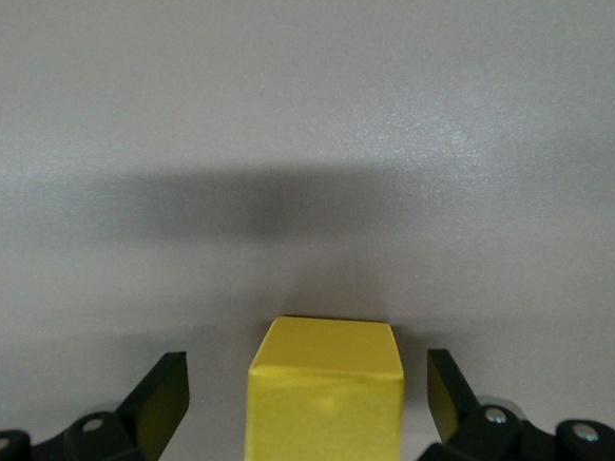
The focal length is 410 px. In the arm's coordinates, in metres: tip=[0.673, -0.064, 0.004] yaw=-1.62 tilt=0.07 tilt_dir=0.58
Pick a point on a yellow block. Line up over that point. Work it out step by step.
Yellow block: pixel (326, 379)
Spot straight below the gripper: (307, 358)
Gap right in the image ≈ 0.010 m
Gap up in the image ≈ 0.008 m (as if seen from straight overhead; perspective puts the point's pixel below the landing spot)
Image right, in the arm's axes = (cos(yaw), sin(yaw)) = (cos(-1.62), sin(-1.62)) = (-0.049, -0.999)
Image up, in the arm's axes = (-sin(yaw), cos(yaw)) = (0.999, -0.049)
Move = gap right * image right + gap up * image up = 0.010 * (-0.049, -0.999) + 0.008 * (0.999, -0.049) = (0.008, -0.010) m
Target = tip + move = (0.673, -0.064) + (0.008, -0.010) = (0.681, -0.074) m
Distance to move = sqrt(0.008^2 + (-0.010)^2) = 0.013 m
Lined up before the move (within 0.02 m)? 0.013 < 0.02, so yes
